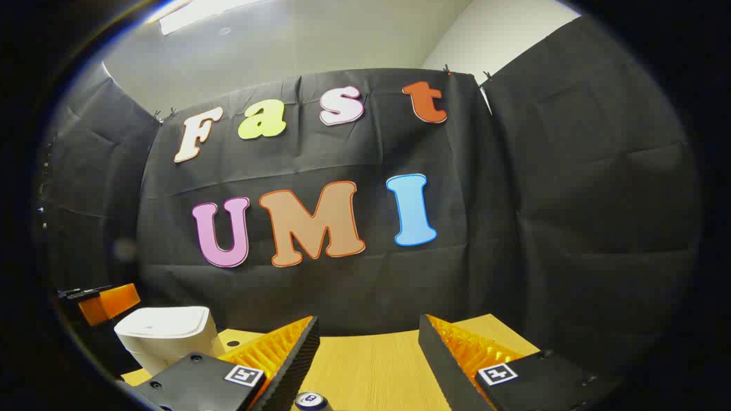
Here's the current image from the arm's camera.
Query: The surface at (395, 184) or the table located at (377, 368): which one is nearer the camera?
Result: The table located at (377, 368)
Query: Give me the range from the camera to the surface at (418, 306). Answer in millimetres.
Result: Approx. 813 mm
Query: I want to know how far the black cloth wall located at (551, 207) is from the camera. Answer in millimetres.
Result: Approx. 777 mm
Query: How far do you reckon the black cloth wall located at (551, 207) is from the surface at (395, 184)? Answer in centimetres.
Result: Approx. 72.1 cm
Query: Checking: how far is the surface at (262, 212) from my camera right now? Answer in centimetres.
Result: Approx. 81.6 cm
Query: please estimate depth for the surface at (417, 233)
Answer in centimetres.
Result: Approx. 87.9 cm
